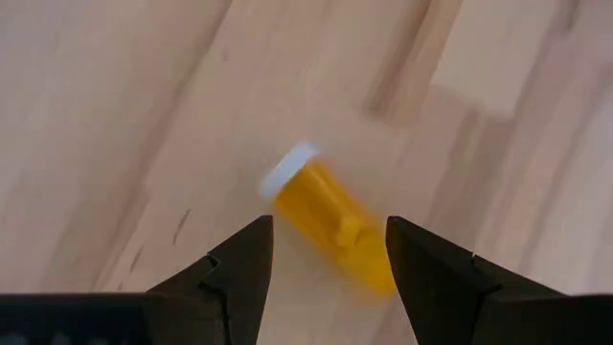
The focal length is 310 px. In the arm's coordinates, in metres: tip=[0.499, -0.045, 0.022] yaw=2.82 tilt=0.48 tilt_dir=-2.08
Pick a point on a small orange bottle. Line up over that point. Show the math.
Small orange bottle: at (313, 201)
Spot straight below the gripper: (328, 225)
Gap right in the image ≈ -0.006 m
Gap up in the image ≈ 0.009 m
Image right, in the arm's axes = (cos(yaw), sin(yaw)) = (cos(2.82), sin(2.82)) = (-0.949, 0.316)
Image up, in the arm's axes = (-sin(yaw), cos(yaw)) = (-0.316, -0.949)
Move = gap right × image right + gap up × image up = -0.006 × (-0.949, 0.316) + 0.009 × (-0.316, -0.949) = (0.003, -0.010) m
Goal = tip + move = (0.499, -0.045) + (0.003, -0.010) = (0.502, -0.055) m
Distance to move = √(0.003² + (-0.010)²) = 0.010 m
Lined up before the move (within 0.02 m)? 0.010 < 0.02, so yes
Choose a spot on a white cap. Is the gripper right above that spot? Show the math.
White cap: at (303, 152)
Spot straight below the gripper: (328, 225)
Gap right in the image ≈ -0.010 m
Gap up in the image ≈ 0.030 m
Image right, in the arm's axes = (cos(yaw), sin(yaw)) = (cos(2.82), sin(2.82)) = (-0.949, 0.316)
Image up, in the arm's axes = (-sin(yaw), cos(yaw)) = (-0.316, -0.949)
Move = gap right × image right + gap up × image up = -0.010 × (-0.949, 0.316) + 0.030 × (-0.316, -0.949) = (0.000, -0.032) m
Goal = tip + move = (0.499, -0.045) + (0.000, -0.032) = (0.499, -0.077) m
Distance to move = √(0.000² + (-0.032)²) = 0.032 m
Lined up (within 0.02 m)? 0.032 ≥ 0.02, so no
